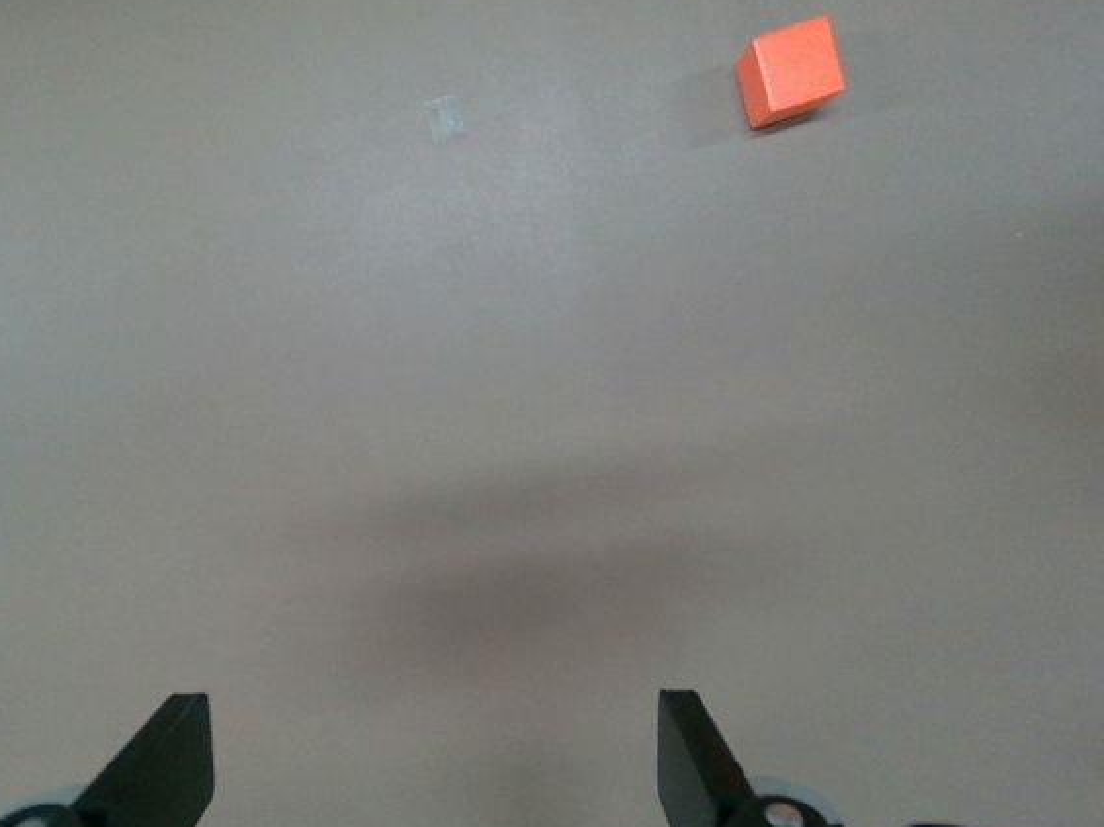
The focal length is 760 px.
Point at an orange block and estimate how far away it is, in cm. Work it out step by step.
Position in the image: (788, 73)
Endpoints: (775, 30), (802, 111)
Size in the image = √((802 − 775)² + (111 − 30)²) = 85 px
True size ≈ 5.5 cm
Depth = focal length × true size ÷ size in the image = 760 × 5.5 ÷ 85 = 49.2 cm
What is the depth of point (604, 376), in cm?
56.9
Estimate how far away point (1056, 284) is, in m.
0.540
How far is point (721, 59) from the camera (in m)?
0.531
